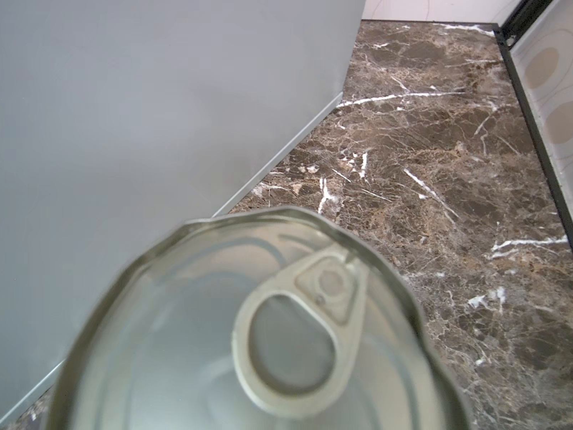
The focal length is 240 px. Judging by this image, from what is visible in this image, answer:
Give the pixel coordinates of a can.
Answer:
[259, 327]

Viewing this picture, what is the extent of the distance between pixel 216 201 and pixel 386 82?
1.090 feet

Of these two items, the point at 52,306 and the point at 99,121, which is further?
the point at 52,306

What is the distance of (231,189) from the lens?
0.940 ft

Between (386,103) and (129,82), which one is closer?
(129,82)

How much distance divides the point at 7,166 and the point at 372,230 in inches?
12.55

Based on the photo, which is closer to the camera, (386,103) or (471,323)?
(471,323)

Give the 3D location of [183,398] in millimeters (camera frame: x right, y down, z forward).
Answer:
(-30, 50, 68)

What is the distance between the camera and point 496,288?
0.948ft

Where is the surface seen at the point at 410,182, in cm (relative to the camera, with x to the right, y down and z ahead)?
(16.4, -4.1, 33.6)

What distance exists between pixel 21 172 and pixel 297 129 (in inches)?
10.83

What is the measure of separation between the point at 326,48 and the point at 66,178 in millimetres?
268

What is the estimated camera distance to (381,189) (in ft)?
1.08

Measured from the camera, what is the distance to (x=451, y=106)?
1.269ft

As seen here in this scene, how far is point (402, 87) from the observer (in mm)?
399

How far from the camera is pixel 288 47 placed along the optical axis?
8.55 inches

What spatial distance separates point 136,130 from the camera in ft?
0.50

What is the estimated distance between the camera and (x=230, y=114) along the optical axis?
21.1 cm
